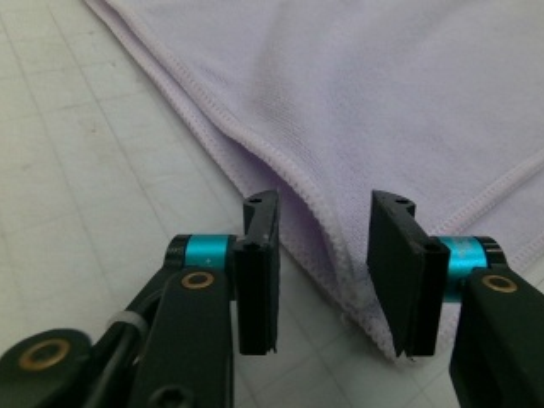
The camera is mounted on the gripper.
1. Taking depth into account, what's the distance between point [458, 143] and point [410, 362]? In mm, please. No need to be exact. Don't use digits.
one hundred seven millimetres
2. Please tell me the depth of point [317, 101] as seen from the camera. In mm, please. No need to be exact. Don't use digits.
one hundred sixty-two millimetres
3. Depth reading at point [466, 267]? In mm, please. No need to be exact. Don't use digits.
seventy-four millimetres
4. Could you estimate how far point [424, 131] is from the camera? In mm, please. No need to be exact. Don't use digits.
one hundred sixty-seven millimetres
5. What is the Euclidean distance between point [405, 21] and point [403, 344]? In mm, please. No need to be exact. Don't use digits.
two hundred eleven millimetres
